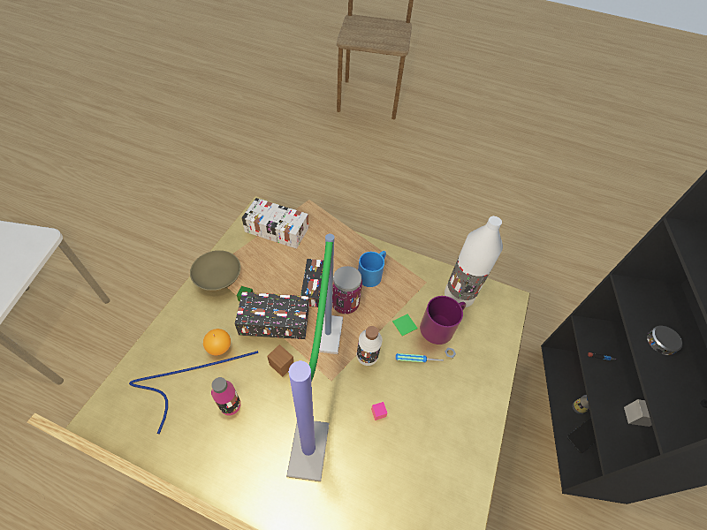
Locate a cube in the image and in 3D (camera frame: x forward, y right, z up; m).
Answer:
(379, 411), at (0.961, 0.060, -0.336)

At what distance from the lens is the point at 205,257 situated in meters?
1.195

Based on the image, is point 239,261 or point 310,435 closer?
point 310,435

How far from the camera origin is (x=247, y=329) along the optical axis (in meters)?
1.058

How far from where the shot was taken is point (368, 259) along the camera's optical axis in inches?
47.30

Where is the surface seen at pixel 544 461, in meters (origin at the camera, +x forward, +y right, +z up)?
(1.587, 0.726, -0.746)

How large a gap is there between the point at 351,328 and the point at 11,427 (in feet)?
4.600

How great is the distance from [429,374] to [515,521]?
0.835 meters

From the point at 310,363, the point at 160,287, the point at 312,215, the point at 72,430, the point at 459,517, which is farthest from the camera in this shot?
the point at 160,287

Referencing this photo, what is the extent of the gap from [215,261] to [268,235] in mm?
172

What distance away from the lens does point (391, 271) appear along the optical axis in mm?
1234

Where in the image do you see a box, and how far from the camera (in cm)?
(276, 223), 123.5 cm

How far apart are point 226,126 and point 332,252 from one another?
2.214 m

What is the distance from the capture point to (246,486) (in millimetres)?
879

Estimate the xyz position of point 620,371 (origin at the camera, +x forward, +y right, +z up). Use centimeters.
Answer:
(151.1, 96.6, -38.5)

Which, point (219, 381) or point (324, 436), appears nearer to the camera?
point (219, 381)

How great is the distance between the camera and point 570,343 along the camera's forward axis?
71.27 inches

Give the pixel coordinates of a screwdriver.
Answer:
(414, 358)

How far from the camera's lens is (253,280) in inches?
46.76

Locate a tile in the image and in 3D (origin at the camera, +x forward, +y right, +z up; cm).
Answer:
(405, 324), at (112.8, 13.9, -16.1)

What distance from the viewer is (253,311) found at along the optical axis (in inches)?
41.60
